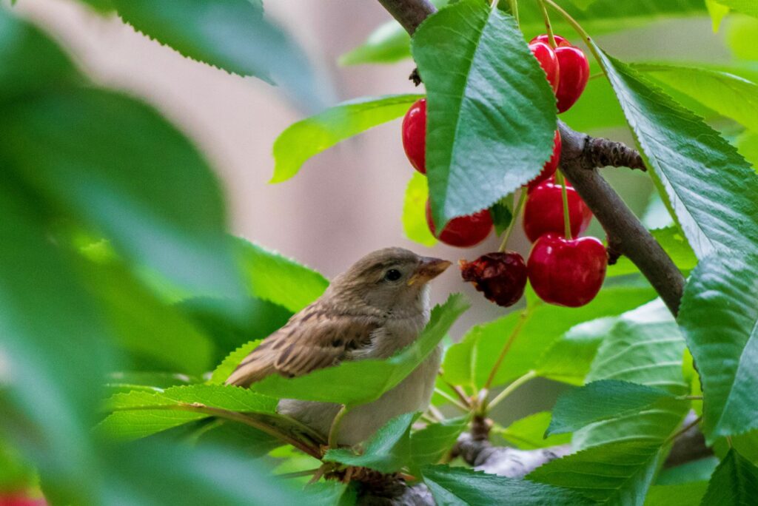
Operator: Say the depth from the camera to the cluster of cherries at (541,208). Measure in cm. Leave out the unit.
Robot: 42.8
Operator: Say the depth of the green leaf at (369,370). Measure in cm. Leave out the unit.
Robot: 34.0
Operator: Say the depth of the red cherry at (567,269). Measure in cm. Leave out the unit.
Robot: 39.7
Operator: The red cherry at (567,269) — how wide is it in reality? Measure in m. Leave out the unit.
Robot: 0.024
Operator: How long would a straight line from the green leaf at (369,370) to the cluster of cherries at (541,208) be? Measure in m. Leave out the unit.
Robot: 0.113
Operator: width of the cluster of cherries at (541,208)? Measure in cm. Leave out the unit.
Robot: 4.8
